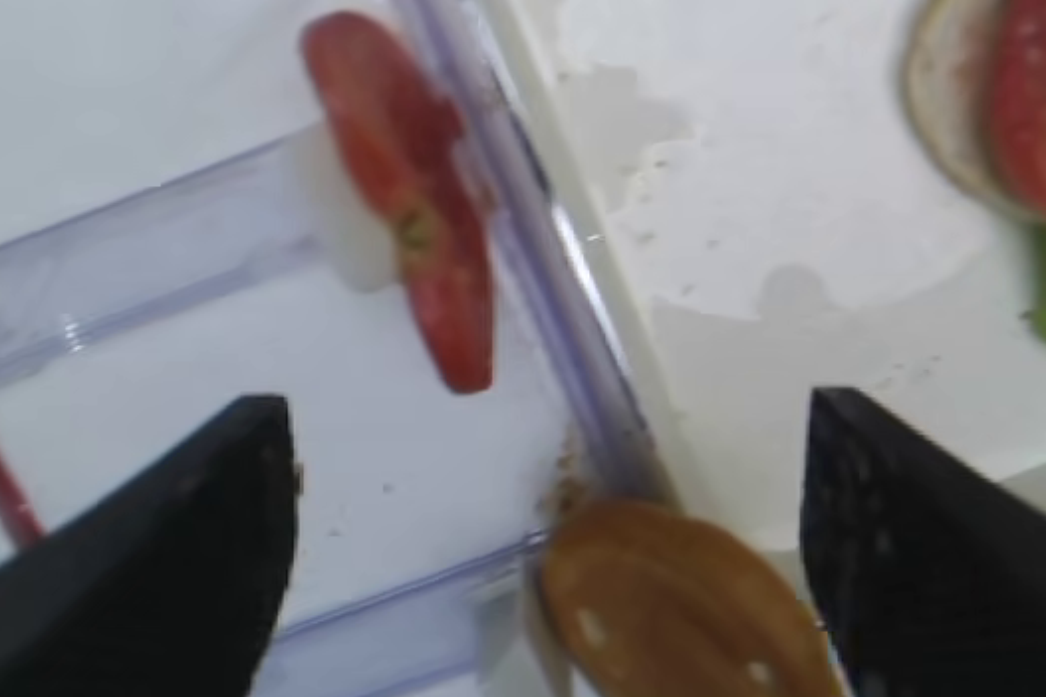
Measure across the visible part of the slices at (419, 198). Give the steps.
True size ≈ 9.1 cm
Endpoints: (354, 12), (487, 389)
Size in the image = sqrt((487 - 354)^2 + (389 - 12)^2) = 400 px
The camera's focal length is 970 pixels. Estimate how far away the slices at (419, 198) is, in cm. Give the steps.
Depth = focal length * true size / size in the image = 970 * 9.1 / 400 = 22.1 cm
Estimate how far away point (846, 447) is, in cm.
10.5
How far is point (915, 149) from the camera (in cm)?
26.6
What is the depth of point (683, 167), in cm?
26.6
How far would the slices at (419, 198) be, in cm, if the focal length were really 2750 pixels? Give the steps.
Depth = focal length * true size / size in the image = 2750 * 9.1 / 400 = 62.6 cm
